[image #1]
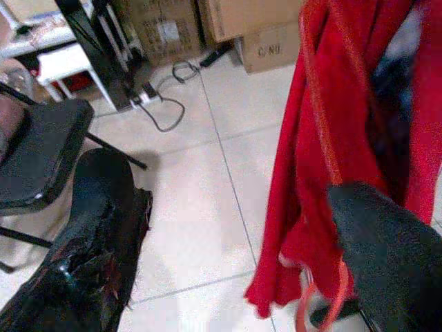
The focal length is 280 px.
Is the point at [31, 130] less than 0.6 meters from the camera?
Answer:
No
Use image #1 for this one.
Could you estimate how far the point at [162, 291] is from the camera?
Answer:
~0.853 meters
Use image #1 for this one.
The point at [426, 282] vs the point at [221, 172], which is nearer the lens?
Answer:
The point at [426, 282]
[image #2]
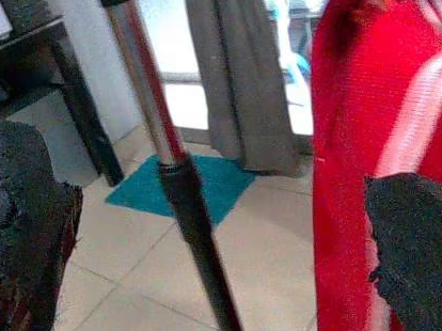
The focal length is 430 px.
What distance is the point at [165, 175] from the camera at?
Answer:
~0.349 meters
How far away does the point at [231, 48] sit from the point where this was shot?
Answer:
~1.204 meters
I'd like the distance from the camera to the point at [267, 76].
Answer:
~1.225 meters
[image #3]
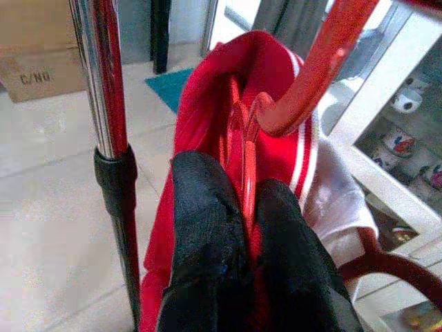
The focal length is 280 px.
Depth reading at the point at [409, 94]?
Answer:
~0.564 meters
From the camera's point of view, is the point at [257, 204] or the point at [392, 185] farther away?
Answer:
The point at [392, 185]
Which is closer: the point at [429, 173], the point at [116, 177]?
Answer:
The point at [116, 177]
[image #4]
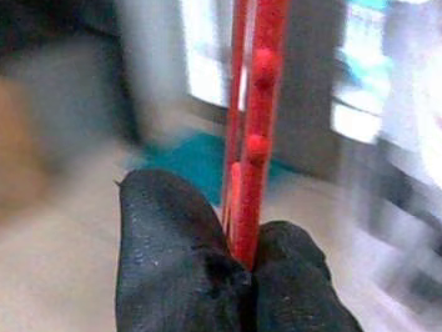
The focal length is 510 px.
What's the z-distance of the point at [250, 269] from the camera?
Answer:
~0.075 meters
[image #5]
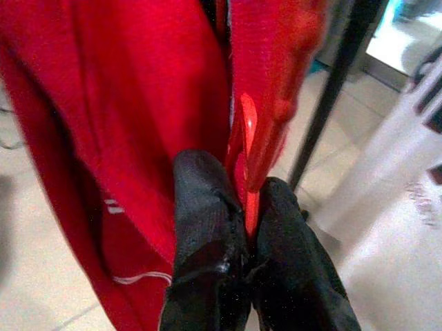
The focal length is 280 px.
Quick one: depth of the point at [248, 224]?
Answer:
~0.067 meters
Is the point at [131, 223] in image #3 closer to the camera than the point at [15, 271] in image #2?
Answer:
No
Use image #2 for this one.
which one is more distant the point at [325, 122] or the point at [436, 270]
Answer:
The point at [325, 122]
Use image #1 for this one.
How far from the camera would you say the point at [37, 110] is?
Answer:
~0.879 meters
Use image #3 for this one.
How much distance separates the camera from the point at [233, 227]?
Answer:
~0.062 meters
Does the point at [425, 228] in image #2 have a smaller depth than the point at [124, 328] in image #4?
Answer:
No
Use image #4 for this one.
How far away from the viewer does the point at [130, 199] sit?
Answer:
~0.089 meters
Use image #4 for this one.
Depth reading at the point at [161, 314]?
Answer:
~0.063 meters
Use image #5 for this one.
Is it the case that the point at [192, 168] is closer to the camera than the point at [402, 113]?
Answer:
Yes
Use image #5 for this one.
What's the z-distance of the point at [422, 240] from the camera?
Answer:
~0.327 meters
